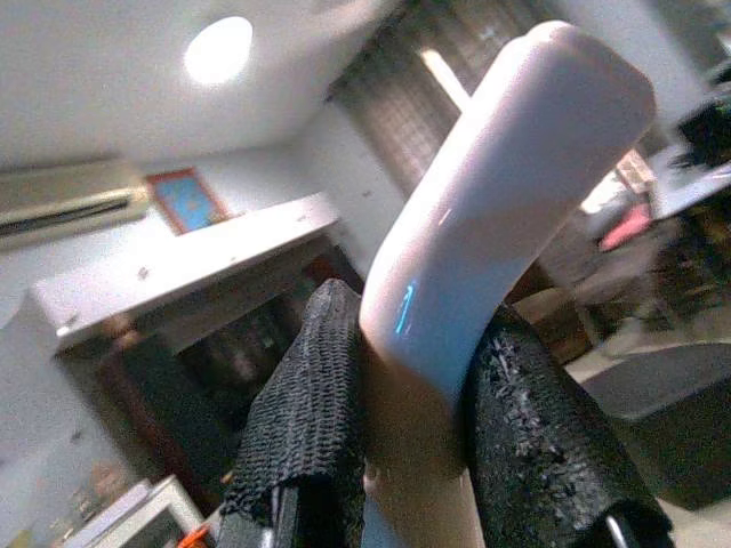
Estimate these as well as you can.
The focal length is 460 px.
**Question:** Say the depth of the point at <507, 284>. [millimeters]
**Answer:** ~73 millimeters

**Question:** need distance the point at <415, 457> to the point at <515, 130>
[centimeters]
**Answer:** ~5.4 centimeters

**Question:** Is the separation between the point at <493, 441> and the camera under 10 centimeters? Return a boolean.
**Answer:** true

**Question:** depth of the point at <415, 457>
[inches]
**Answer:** ~3.0 inches

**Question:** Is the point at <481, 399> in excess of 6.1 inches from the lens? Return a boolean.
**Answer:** false

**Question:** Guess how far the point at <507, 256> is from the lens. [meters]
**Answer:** ~0.071 meters

